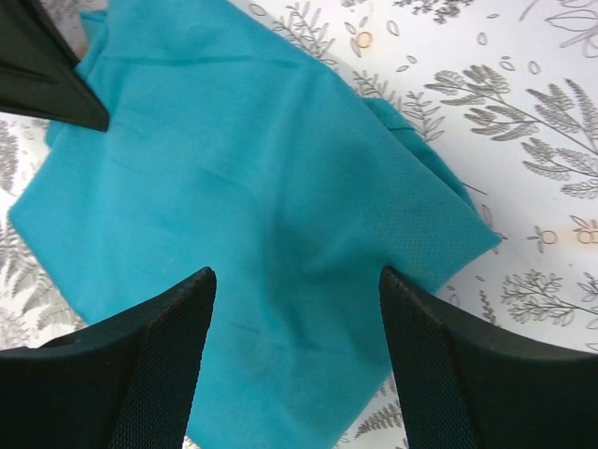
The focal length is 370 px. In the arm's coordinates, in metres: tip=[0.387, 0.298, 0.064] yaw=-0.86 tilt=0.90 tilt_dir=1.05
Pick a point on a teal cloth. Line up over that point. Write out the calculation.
Teal cloth: at (239, 163)
Going straight down, the gripper lands at: (317, 267)
Gap right in the picture ≈ -0.041 m
Gap up in the picture ≈ 0.050 m
Picture right, in the arm's axes = (cos(yaw), sin(yaw)) = (cos(-0.86), sin(-0.86)) = (0.652, -0.758)
Picture up, in the arm's axes = (-sin(yaw), cos(yaw)) = (0.758, 0.652)
Move = gap right × picture right + gap up × picture up = -0.041 × (0.652, -0.758) + 0.050 × (0.758, 0.652) = (0.011, 0.064) m
Target = tip + move = (0.387, 0.298) + (0.011, 0.064) = (0.398, 0.362) m
Length of the move = √(0.011² + 0.064²) = 0.065 m
Already lined up (within 0.02 m)? 0.065 ≥ 0.02, so no
